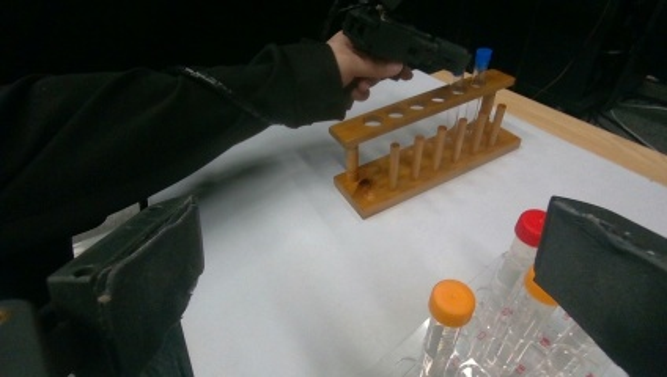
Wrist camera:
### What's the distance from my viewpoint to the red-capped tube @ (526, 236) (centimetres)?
18.9 centimetres

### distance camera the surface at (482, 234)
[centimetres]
34.4 centimetres

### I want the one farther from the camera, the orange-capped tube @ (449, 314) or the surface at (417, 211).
the surface at (417, 211)

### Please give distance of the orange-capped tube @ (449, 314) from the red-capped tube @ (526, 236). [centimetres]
6.8 centimetres

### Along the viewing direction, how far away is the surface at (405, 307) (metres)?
0.292 metres

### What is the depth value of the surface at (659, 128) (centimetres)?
149.9 centimetres

